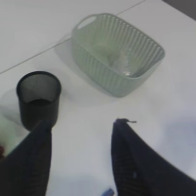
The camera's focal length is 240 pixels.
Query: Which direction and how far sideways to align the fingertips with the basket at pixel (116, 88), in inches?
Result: Right by 3.3 in.
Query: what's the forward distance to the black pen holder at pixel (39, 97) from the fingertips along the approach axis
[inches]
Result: 14.6 in.
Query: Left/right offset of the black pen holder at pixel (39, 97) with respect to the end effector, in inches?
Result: Left by 3.5 in.
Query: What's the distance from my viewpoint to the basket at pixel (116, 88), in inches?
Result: 21.3 in.
